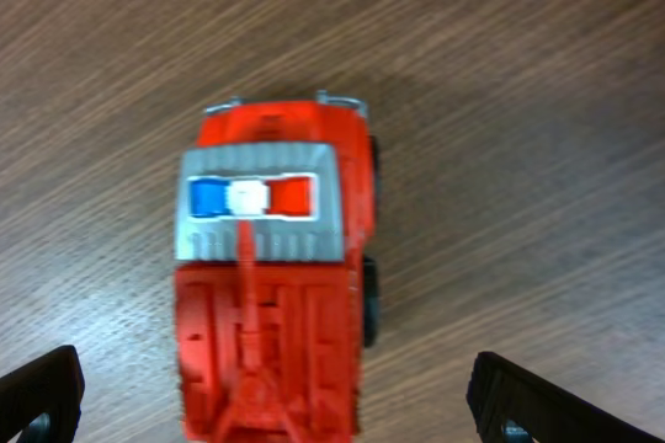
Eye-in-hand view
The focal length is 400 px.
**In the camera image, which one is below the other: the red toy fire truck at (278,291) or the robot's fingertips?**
The robot's fingertips appear below the red toy fire truck at (278,291) in the camera image.

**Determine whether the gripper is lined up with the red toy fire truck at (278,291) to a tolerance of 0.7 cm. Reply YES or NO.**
NO

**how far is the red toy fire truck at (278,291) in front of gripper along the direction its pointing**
Close to 0.007 m.

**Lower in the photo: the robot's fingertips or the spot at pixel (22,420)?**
In the photo, the spot at pixel (22,420) appears lower than the robot's fingertips.

